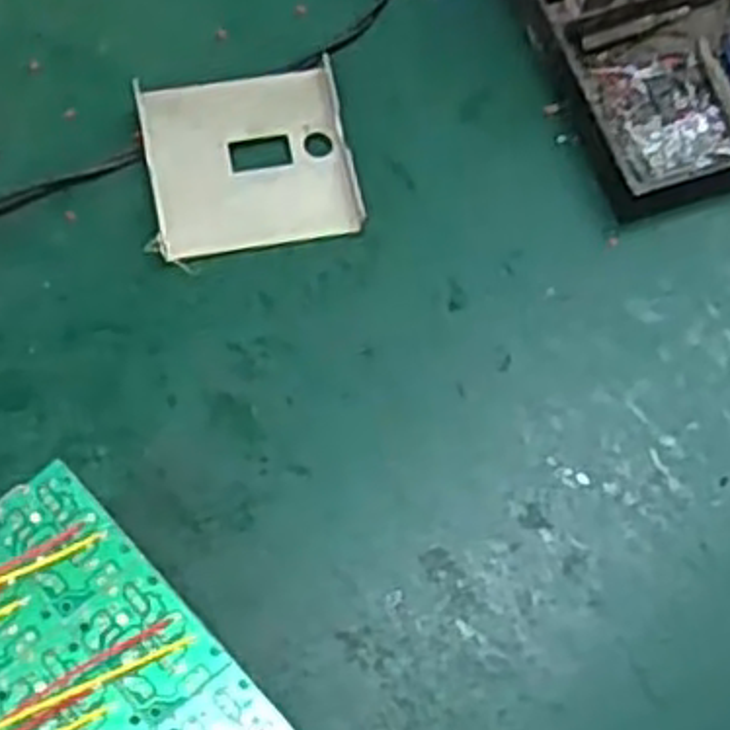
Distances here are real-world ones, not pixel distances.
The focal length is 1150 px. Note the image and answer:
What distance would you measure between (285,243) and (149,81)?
0.084 meters

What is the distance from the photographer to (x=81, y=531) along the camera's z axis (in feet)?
0.946

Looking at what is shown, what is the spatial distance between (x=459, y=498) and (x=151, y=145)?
0.525 feet

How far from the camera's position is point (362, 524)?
356 mm

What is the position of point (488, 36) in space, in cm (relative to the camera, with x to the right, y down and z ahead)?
(4.4, -11.8, 44.4)

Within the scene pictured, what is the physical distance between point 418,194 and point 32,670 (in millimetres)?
214

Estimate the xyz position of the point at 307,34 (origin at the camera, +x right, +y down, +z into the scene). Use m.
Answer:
(-0.022, -0.118, 0.436)

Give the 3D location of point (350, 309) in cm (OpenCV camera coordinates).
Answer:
(-0.5, -1.8, 38.7)

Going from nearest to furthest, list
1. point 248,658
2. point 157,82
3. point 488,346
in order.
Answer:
1. point 248,658
2. point 488,346
3. point 157,82

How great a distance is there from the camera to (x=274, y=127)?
41.3 centimetres

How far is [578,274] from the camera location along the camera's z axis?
399mm

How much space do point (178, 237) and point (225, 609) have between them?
0.421 feet

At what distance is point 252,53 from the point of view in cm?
43.1

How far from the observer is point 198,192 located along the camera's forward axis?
1.305 feet

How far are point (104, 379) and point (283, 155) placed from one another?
0.103m

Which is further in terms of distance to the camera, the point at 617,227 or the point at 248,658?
the point at 617,227

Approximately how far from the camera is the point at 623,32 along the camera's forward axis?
434 mm

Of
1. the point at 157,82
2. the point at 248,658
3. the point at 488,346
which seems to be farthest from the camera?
the point at 157,82

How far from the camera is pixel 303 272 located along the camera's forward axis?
392 mm

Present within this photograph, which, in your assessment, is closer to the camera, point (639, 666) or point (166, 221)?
point (639, 666)

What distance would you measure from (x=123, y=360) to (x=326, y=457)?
7.4 cm

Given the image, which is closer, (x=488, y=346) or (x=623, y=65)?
(x=488, y=346)

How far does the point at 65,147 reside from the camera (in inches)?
16.07
